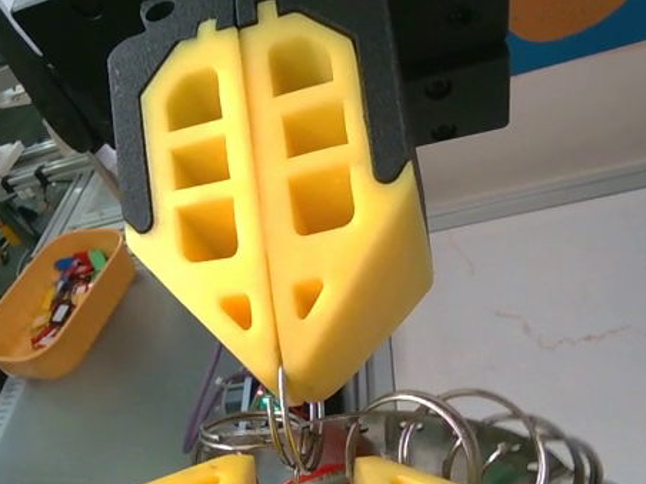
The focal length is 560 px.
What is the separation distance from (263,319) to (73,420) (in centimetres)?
68.2

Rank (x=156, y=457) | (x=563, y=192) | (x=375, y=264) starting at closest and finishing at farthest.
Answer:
(x=375, y=264)
(x=156, y=457)
(x=563, y=192)

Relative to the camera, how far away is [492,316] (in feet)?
1.986

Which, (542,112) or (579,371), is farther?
(542,112)

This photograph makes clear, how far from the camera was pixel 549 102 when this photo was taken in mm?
723

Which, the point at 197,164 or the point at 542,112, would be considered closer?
the point at 197,164

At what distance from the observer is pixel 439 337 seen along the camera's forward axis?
0.604 meters

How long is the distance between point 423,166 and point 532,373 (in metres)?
0.342

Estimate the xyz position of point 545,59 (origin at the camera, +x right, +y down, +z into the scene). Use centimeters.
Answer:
(26.0, -21.3, 68.3)

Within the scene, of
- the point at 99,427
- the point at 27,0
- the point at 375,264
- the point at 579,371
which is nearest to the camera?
the point at 375,264

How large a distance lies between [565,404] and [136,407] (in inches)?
18.43

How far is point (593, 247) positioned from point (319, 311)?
2.055 feet

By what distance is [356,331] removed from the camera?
3.61 inches

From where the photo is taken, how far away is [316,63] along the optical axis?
99 millimetres

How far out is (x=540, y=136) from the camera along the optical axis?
0.756 meters

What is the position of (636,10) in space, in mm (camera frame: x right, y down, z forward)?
(344, -253, 647)

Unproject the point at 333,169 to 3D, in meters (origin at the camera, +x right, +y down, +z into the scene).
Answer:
(0.002, -0.011, 0.090)

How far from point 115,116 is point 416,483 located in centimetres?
8.0

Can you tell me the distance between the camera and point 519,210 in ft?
2.365

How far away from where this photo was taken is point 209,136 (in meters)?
0.095

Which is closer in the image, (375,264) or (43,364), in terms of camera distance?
(375,264)

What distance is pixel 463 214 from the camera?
75.4cm

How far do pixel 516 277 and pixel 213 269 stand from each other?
0.594m
